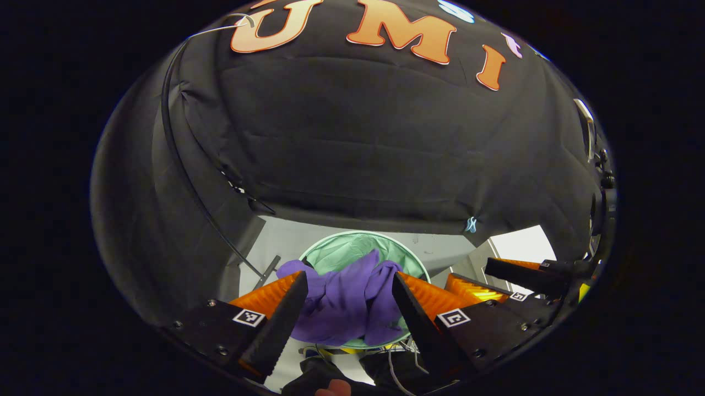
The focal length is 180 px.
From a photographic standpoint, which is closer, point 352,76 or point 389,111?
point 352,76

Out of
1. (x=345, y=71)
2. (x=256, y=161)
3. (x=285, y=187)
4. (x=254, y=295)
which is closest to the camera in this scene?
(x=254, y=295)

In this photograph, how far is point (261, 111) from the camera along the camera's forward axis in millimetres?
458

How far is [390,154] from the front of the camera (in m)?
0.613

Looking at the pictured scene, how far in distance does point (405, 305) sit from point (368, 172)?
0.622 meters

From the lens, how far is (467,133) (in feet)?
1.756

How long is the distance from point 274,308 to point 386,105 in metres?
0.562

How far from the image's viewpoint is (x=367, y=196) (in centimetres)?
80.8

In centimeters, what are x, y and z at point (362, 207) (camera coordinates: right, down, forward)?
(5.7, 3.9, 88.9)

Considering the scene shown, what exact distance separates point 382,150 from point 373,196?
0.904 ft

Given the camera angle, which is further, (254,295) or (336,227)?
(336,227)

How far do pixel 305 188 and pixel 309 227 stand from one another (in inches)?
13.39

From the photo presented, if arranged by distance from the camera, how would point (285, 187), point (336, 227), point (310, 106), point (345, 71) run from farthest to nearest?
1. point (336, 227)
2. point (285, 187)
3. point (310, 106)
4. point (345, 71)

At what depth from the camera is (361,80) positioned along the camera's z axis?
37.7 centimetres

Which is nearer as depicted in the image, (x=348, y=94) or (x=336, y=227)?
(x=348, y=94)

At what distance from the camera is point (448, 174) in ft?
2.295

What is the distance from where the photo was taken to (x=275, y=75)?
0.352 metres

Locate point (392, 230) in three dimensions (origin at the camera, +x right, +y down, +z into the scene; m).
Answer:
(0.256, 0.208, 1.063)

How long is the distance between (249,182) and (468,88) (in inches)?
40.90

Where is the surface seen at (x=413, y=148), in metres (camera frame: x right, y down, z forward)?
(0.229, -0.220, 0.591)

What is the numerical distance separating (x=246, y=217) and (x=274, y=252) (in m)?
0.290

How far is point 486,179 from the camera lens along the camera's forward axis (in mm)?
692

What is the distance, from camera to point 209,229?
24.58 inches
